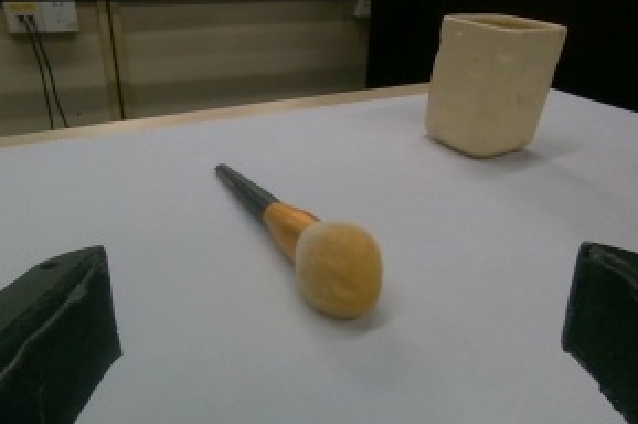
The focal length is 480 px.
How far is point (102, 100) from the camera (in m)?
1.45
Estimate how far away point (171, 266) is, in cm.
26.8
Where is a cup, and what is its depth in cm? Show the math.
Position in the image: (500, 49)
Edges: (434, 74), (547, 96)
Apparent span = sqrt((547 - 434)^2 + (96 - 74)^2) = 115 px
Real span: about 9.8 cm
Depth = focal length * real span / apparent span = 480 * 9.8 / 115 = 40.9 cm
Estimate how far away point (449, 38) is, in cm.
40.6
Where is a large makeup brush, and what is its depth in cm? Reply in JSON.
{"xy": [332, 250], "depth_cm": 22.8}
